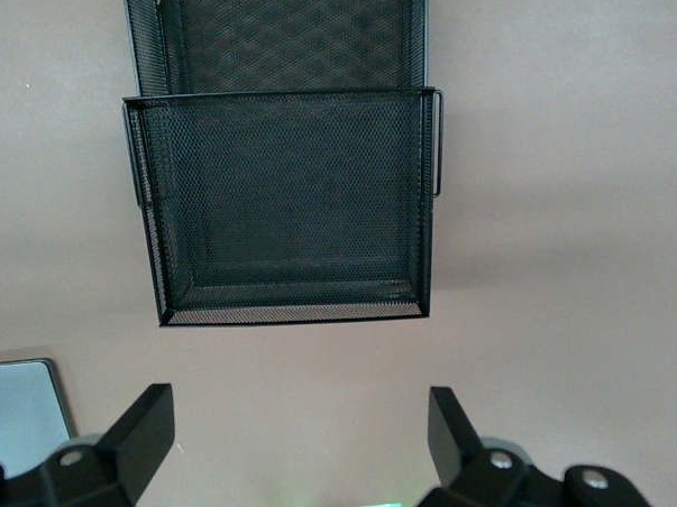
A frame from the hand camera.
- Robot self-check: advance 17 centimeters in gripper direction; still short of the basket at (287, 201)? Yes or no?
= yes
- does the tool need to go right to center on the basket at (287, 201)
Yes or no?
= no
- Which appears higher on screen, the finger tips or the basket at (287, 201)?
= the basket at (287, 201)
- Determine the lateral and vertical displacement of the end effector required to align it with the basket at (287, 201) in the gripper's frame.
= left 3.9 centimeters, then up 6.4 centimeters
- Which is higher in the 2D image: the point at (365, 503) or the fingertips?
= the fingertips
